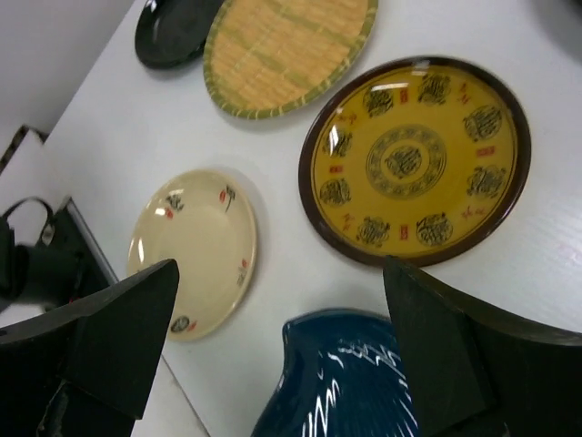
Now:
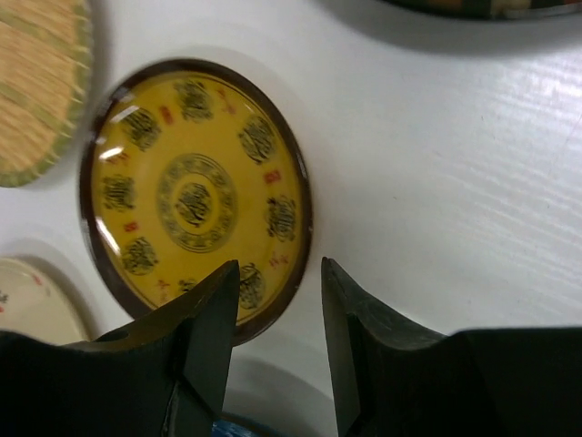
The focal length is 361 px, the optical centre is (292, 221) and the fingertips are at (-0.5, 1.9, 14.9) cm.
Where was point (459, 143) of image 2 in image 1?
out of view
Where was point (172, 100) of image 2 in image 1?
[414, 86]
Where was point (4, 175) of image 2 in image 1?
[244, 110]
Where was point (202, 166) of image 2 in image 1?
[422, 135]
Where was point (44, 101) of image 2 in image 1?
[301, 70]
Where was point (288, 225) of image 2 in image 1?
[491, 186]
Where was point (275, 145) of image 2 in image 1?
[501, 128]
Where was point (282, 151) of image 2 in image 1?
[506, 132]
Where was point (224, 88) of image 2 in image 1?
[468, 84]
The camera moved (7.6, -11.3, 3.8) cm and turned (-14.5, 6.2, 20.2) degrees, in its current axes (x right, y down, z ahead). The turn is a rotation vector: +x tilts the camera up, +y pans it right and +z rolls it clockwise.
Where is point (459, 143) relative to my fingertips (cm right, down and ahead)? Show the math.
Match in image 1: out of view, so can't triangulate
Depth by eye ~ 14.6 cm
Right of the camera = (x - centre x) * depth / focal length = (459 - 292) * 14.6 / 361 = 6.8 cm
Down from the camera = (y - centre y) * depth / focal length = (143 - 221) * 14.6 / 361 = -3.2 cm
Offset = (right, down, depth) - fingertips = (6.8, -3.2, 14.6) - (-0.5, 1.9, 14.9) = (7.3, -5.1, -0.3) cm
Would the fingertips close on that exact spot? no
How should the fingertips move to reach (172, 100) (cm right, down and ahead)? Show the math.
Match in image 1: (414, 86)
Lens distortion: small
With the camera's turn undone = (414, 86) rotated by (14.5, -6.2, -20.2) degrees = (310, -59)
Shift in y = -59 - 100 = -159 px
Pixels from centre = -59 - 221 = -280 px
Depth = (focal length * move down - pixels from centre * move ahead) / shift = (361 * (-11.3) - (-280) * 3.8) / (-159) = (-4079.3 - (-1064)) / (-159) = -3015.3 / (-159) = 19.0 cm
Right of the camera = (x - centre x) * depth / focal length = (172 - 292) * 19.0 / 361 = -6.3 cm
Down from the camera = (y - centre y) * depth / focal length = (100 - 221) * 19.0 / 361 = -6.4 cm
Offset = (right, down, depth) - fingertips = (-6.3, -6.4, 19.0) - (-0.5, 1.9, 14.9) = (-5.8, -8.3, 4.1) cm
Would the fingertips close on that exact spot? no
